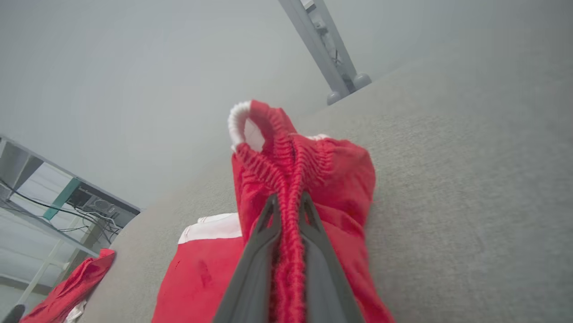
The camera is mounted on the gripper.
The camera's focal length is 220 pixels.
Operator: Between the ribbed waistband at (286, 161) and the surface at (143, 94), which is nearer the lens?
Robot: The ribbed waistband at (286, 161).
Operator: Give me the depth of the surface at (38, 185).
Robot: 194.2 cm.
Operator: What's the length of the vector from the surface at (221, 196) to the ribbed waistband at (286, 161)?
Robot: 23.4 cm.
Operator: More than 40 cm between the camera and the surface at (518, 66)? Reply YES or NO.
Robot: NO.
